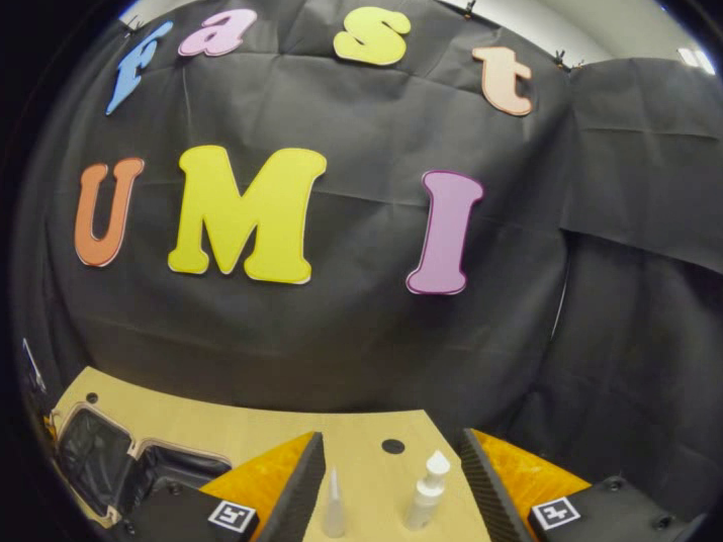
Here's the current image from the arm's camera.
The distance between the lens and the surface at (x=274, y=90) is 62.4 centimeters.
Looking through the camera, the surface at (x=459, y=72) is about 68.9 centimeters away.
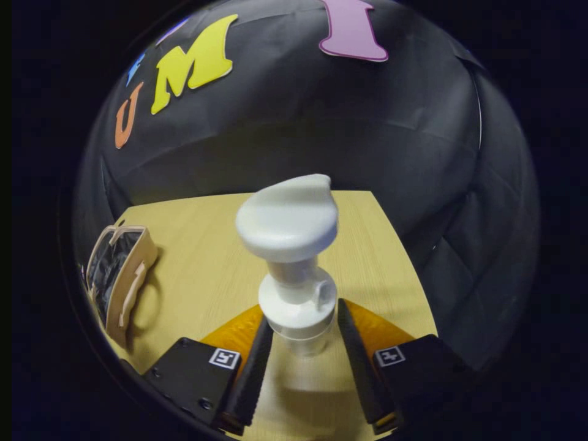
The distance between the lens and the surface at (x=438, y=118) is 39.1 centimeters.
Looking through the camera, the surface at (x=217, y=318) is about 24.5 centimeters away.
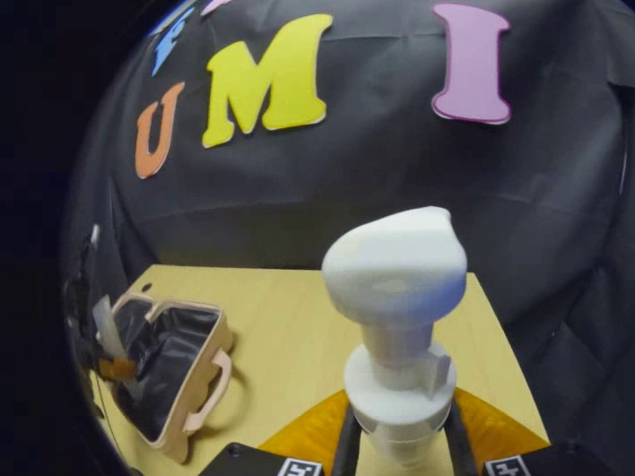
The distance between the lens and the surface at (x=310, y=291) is 64.4 centimeters.
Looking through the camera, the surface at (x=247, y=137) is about 64.4 centimeters away.
